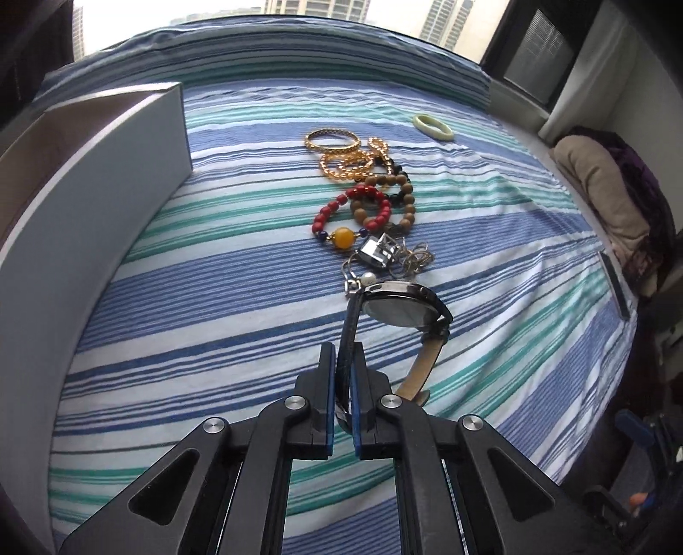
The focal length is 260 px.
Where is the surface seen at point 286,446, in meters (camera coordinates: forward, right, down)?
(0.062, -0.015, 0.046)

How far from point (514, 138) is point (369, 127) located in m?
0.535

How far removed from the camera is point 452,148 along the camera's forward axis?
0.355 m

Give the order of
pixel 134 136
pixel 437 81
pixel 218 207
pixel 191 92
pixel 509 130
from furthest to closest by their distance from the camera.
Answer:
1. pixel 509 130
2. pixel 437 81
3. pixel 191 92
4. pixel 218 207
5. pixel 134 136

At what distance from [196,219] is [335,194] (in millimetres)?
131

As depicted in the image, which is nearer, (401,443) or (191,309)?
(401,443)

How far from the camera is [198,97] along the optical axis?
31.1cm

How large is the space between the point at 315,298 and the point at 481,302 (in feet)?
0.492

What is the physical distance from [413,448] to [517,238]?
0.324 m

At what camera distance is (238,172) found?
23.4cm

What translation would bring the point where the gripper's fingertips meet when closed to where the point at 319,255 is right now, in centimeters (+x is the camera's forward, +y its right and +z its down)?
(7.4, -1.5, -5.6)

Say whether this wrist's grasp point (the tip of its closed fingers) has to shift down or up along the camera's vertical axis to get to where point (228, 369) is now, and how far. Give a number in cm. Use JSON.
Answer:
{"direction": "down", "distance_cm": 1.9}

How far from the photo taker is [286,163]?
254mm

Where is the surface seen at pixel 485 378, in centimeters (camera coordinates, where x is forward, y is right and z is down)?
(18.0, 11.9, 7.8)

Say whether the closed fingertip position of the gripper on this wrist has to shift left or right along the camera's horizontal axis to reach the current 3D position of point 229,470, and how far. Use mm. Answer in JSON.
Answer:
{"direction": "left", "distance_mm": 32}

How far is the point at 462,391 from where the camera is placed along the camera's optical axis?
0.169 meters

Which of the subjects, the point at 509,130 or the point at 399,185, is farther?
the point at 509,130

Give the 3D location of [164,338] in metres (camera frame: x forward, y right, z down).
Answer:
(0.147, -0.118, 0.038)

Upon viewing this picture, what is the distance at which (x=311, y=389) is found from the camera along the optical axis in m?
0.085

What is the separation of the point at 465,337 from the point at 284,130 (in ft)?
1.010

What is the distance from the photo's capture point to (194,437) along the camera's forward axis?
0.057 m

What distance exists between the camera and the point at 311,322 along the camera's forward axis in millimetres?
177

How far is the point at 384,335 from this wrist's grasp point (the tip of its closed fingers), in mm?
61

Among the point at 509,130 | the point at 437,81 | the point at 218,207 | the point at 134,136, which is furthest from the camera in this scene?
the point at 509,130

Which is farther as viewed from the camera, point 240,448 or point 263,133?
point 263,133

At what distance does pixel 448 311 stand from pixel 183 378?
16.1 cm

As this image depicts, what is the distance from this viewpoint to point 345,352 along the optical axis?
4.14 inches
